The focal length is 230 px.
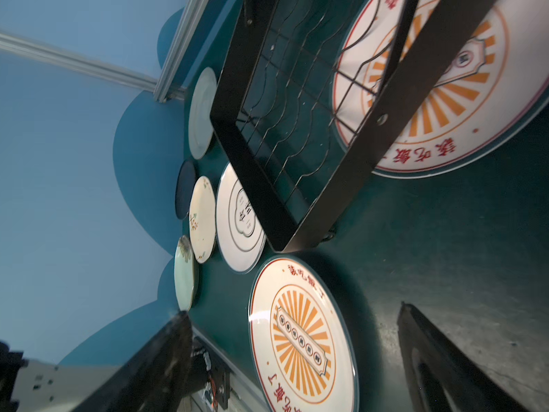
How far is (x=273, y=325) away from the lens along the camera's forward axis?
1.161ft

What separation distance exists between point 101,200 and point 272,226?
69.2 centimetres

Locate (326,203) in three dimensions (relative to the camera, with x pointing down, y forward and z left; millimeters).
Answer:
(-3, 205, -47)

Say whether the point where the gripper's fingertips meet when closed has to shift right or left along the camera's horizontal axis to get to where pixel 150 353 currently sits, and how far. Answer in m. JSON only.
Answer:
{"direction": "left", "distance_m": 0.045}

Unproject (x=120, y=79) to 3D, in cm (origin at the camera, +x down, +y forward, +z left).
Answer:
(-38.9, 76.2, 49.9)

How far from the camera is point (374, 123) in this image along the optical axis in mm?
161

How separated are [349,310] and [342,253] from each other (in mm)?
56

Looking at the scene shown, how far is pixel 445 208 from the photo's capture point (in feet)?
0.573

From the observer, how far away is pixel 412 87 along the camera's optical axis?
0.508ft

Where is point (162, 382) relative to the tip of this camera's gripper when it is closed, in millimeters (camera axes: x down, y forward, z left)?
(14, -9, 44)

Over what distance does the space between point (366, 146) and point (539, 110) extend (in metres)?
0.097

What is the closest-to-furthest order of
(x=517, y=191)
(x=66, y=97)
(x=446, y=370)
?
(x=446, y=370)
(x=517, y=191)
(x=66, y=97)

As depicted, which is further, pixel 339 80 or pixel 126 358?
pixel 126 358

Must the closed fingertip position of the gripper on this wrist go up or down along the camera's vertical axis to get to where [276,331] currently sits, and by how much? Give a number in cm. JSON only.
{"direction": "down", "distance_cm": 12.4}

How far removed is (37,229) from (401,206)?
0.860 metres

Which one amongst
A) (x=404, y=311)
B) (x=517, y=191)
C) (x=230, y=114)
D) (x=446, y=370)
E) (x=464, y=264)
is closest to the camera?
(x=446, y=370)

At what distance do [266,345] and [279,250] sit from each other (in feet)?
0.630

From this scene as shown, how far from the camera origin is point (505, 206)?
0.476 ft

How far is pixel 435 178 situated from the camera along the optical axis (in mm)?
180

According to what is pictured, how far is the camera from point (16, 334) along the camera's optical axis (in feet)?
2.055

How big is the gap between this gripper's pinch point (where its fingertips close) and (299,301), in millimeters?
225

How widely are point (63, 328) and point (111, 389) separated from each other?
825 mm

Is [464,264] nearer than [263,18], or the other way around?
[464,264]

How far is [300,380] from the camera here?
1.001 feet

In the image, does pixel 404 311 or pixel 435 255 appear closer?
pixel 404 311

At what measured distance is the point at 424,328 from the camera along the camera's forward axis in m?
0.076

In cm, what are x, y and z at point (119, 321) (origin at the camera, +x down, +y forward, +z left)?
(31.4, 74.0, 45.3)
